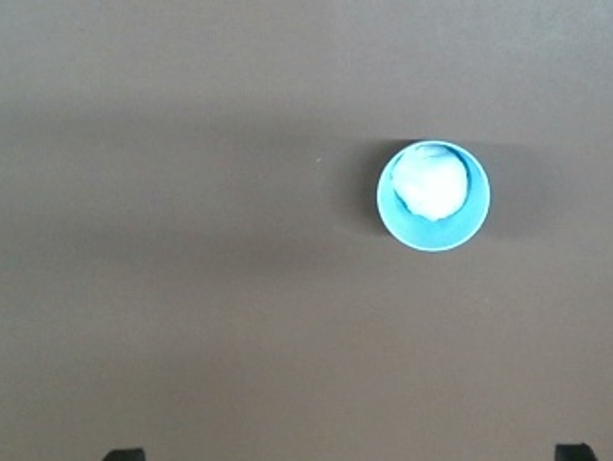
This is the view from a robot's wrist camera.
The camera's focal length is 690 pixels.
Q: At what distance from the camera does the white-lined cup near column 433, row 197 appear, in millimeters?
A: ~520 mm
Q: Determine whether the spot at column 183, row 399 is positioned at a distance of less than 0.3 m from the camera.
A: no
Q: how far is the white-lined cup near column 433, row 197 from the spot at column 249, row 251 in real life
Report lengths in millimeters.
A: ~158 mm
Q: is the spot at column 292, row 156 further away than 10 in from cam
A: yes
